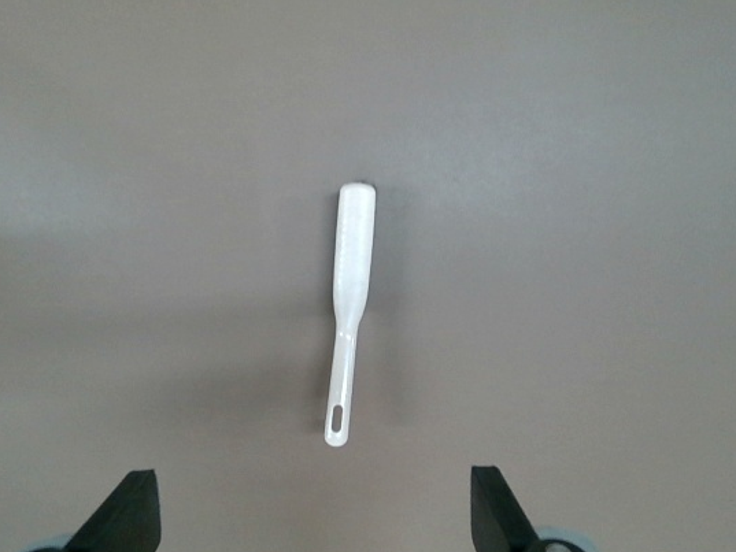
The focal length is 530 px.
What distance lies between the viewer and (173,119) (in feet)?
1.992

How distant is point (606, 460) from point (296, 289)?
1.373 feet

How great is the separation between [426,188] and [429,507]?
0.382m

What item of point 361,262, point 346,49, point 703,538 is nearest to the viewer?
point 361,262

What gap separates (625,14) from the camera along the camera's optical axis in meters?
0.587

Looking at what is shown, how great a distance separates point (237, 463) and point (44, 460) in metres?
0.248

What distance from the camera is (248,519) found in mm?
647

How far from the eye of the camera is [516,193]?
0.606 meters

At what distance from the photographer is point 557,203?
60.6 cm

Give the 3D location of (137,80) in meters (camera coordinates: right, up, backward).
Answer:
(-0.266, 0.226, -0.604)

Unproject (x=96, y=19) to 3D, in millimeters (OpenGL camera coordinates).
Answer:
(-312, 294, -598)

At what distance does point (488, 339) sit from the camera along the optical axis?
621mm

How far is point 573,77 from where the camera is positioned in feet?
1.948

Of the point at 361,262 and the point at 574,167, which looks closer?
the point at 361,262

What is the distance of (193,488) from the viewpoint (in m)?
0.645

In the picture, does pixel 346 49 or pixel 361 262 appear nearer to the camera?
pixel 361 262

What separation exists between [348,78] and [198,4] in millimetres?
191

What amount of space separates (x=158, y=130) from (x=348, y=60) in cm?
23.4

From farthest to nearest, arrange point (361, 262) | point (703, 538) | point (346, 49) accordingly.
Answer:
1. point (703, 538)
2. point (346, 49)
3. point (361, 262)

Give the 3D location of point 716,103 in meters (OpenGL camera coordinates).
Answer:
(0.382, 0.190, -0.594)

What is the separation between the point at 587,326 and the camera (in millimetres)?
617

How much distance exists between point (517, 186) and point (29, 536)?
0.745 metres

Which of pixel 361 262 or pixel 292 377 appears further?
pixel 292 377
